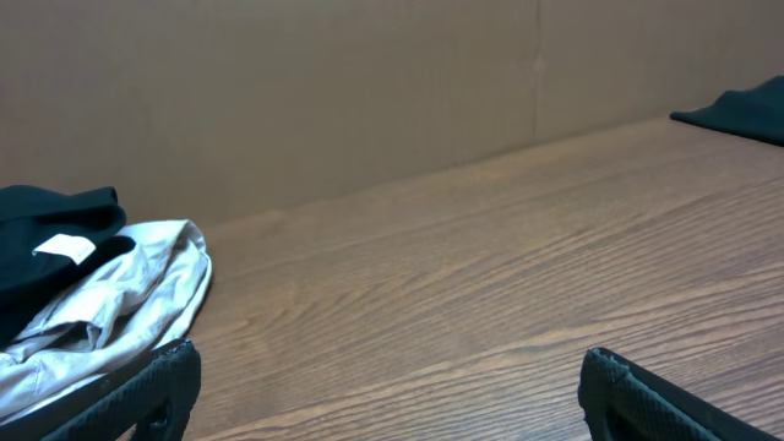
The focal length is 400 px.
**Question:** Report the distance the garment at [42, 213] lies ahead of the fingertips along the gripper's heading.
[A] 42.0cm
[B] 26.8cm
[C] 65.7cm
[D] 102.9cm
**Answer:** B

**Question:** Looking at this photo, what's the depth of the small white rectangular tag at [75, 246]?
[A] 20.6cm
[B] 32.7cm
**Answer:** B

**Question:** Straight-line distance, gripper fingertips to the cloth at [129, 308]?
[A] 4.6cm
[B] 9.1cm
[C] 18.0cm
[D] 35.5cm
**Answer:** D

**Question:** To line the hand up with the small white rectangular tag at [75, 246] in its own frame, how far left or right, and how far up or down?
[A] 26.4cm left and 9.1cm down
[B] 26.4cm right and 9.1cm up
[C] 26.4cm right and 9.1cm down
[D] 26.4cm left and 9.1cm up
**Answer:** A

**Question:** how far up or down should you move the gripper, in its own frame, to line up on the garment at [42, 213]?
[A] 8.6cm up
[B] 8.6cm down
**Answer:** B

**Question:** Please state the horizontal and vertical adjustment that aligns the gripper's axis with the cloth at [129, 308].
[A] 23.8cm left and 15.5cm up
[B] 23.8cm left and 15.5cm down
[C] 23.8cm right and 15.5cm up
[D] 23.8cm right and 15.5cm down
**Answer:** B

